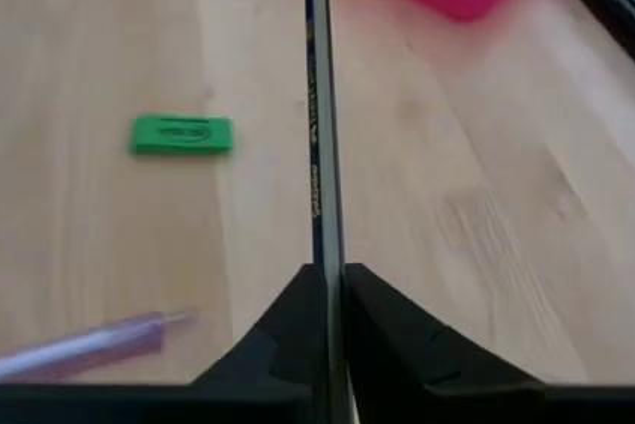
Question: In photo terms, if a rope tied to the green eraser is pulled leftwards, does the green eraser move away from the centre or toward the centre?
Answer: Away from the centre

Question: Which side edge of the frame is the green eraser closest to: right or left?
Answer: Left

